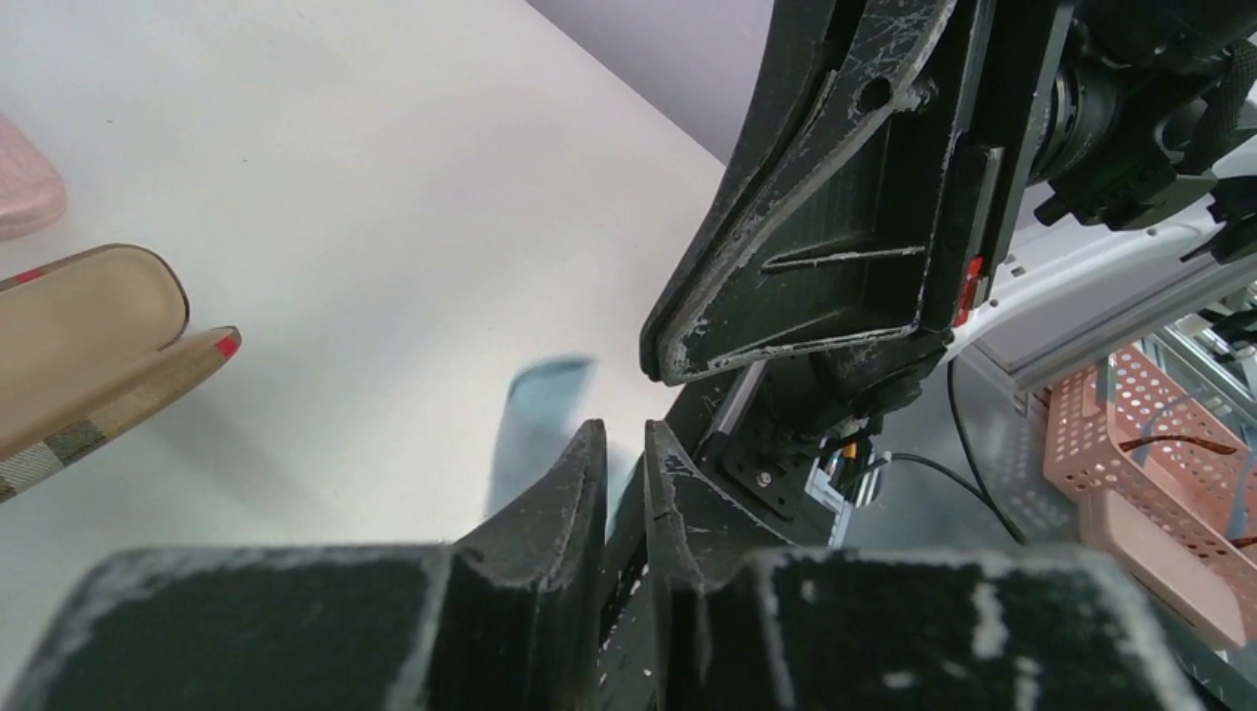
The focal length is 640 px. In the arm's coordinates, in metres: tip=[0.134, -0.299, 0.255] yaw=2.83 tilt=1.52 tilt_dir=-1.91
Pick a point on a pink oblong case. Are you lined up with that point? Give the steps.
Pink oblong case: at (33, 185)
Where the gripper would land if lowered straight down: (416, 646)
Error right in the image ~ -0.242 m
Error up in the image ~ 0.201 m
Image right, in the arm's axes = (cos(yaw), sin(yaw)) = (cos(2.83), sin(2.83)) = (-0.952, 0.307)
Image up, in the arm's axes = (-sin(yaw), cos(yaw)) = (-0.307, -0.952)
Move = error right * image right + error up * image up = -0.242 * (-0.952, 0.307) + 0.201 * (-0.307, -0.952) = (0.169, -0.266) m
Target = tip + move = (0.134, -0.299) + (0.169, -0.266) = (0.303, -0.565) m
Distance to move = sqrt(0.169**2 + (-0.266)**2) = 0.315 m
Lined up (within 0.02 m)? 0.315 >= 0.02, so no
